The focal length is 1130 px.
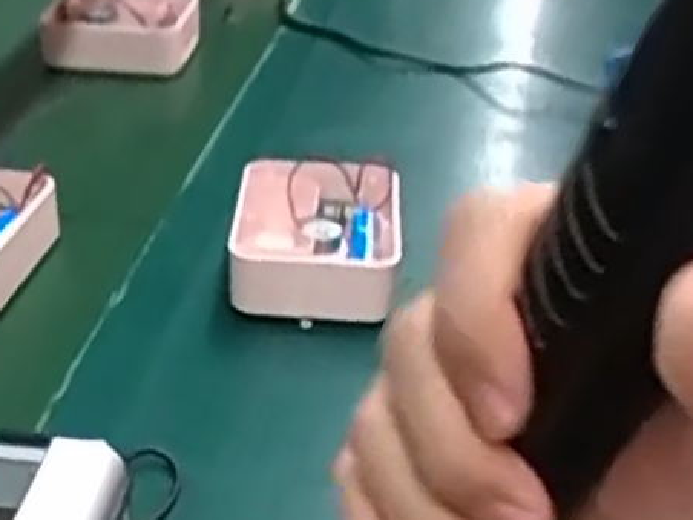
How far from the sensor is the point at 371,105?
952mm

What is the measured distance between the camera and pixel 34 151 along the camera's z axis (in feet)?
3.663

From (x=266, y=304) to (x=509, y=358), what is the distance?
451 mm

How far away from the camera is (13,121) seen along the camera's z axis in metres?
1.099

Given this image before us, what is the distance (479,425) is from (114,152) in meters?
0.932

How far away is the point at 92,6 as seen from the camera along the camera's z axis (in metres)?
1.051

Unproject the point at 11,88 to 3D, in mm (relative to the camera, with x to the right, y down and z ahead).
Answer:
(-315, -160, 1071)

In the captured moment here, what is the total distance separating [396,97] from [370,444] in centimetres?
75.8

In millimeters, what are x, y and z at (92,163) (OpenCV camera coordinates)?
(-249, -94, 1115)

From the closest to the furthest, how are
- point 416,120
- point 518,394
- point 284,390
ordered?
1. point 518,394
2. point 284,390
3. point 416,120

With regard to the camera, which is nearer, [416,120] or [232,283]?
[232,283]

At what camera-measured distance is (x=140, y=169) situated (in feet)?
3.640

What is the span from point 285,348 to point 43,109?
1.778 ft

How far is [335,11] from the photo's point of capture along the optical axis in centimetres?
139.5

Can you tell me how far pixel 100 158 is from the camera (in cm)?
111.3

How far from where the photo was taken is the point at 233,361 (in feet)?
2.040

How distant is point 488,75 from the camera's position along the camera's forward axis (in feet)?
3.211

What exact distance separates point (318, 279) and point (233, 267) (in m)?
0.049

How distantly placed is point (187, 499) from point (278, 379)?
0.105m

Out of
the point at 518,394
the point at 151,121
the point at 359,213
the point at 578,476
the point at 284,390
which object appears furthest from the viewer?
the point at 151,121

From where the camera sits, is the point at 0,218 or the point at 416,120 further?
the point at 416,120

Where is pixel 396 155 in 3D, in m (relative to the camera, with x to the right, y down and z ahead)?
(0.038, -0.079, 0.896)
